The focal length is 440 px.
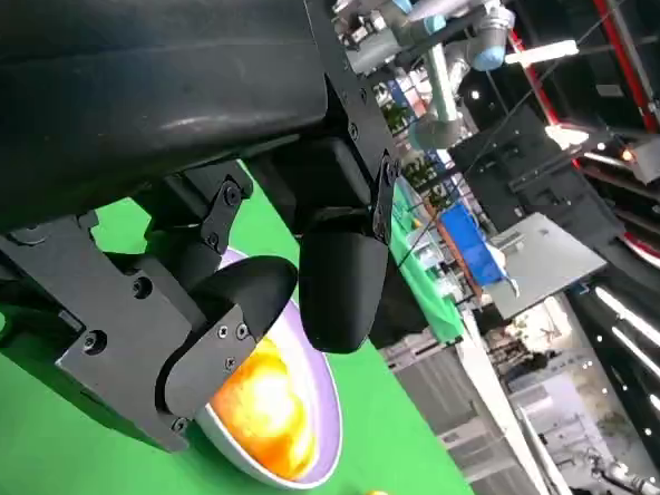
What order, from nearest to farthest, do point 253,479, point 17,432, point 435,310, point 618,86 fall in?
1. point 17,432
2. point 253,479
3. point 435,310
4. point 618,86

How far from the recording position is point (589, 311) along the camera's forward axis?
15.407 ft

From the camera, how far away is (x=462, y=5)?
162.8 centimetres

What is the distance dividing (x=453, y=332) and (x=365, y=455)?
0.74 metres

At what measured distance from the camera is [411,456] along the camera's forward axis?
0.57 meters

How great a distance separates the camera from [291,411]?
0.949ft

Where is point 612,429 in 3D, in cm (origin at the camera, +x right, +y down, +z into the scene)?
(311.6, 202.1, 476.8)

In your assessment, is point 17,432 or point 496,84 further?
point 496,84

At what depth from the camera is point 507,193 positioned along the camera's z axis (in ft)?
7.82

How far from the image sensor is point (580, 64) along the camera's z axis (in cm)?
416.4

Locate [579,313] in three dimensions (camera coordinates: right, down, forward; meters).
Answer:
(2.725, 0.730, 4.744)

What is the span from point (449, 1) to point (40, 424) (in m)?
1.78

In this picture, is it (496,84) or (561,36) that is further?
(496,84)

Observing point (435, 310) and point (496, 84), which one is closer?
point (435, 310)

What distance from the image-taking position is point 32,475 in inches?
6.94

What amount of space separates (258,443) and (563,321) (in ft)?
16.86

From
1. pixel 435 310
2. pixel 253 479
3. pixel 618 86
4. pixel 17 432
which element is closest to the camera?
pixel 17 432

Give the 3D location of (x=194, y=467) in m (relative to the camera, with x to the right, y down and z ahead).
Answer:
(-0.077, 0.125, 0.249)

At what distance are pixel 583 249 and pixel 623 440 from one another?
15.321 ft

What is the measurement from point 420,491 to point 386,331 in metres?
0.63

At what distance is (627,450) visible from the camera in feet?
15.54

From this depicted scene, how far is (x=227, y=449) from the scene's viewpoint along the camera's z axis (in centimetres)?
24.9

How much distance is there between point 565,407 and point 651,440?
1197mm
